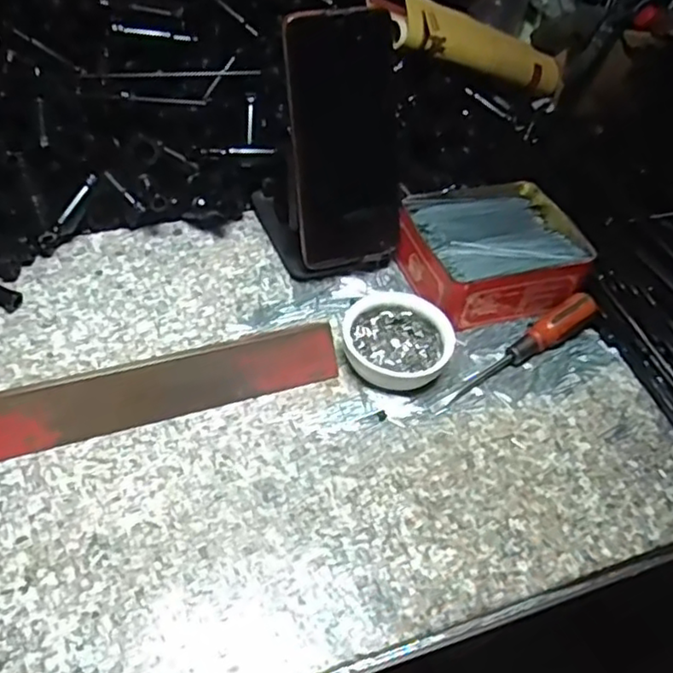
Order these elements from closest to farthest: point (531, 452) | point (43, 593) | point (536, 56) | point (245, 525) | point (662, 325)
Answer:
1. point (43, 593)
2. point (245, 525)
3. point (531, 452)
4. point (662, 325)
5. point (536, 56)

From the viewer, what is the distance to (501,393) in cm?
45.5

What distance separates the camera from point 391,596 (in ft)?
1.147

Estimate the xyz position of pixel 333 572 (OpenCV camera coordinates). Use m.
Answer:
(-0.002, 0.125, 0.354)

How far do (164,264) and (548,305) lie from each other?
0.287 m

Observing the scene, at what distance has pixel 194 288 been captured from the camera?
1.597 feet

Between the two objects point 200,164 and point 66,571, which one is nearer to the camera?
point 66,571

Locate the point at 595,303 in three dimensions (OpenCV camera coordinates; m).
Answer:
(0.189, -0.024, 0.497)

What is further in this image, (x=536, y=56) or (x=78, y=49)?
(x=536, y=56)

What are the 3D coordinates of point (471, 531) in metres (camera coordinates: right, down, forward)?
(0.076, 0.110, 0.381)

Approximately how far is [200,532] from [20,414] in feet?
0.409

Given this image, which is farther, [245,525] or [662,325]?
[662,325]

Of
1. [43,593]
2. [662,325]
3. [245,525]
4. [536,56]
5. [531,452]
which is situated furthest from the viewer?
[536,56]

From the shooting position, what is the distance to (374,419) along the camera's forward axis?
42.5cm

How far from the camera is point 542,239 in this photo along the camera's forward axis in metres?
0.519

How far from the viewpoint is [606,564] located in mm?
378

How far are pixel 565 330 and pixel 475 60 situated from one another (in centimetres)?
31.4

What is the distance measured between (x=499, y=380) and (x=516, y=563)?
13.1 cm

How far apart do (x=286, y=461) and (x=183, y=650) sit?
4.62 inches

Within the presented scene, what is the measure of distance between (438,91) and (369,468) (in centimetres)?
39.4

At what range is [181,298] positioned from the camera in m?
0.478

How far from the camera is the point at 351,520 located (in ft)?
1.234

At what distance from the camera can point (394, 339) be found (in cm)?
46.2
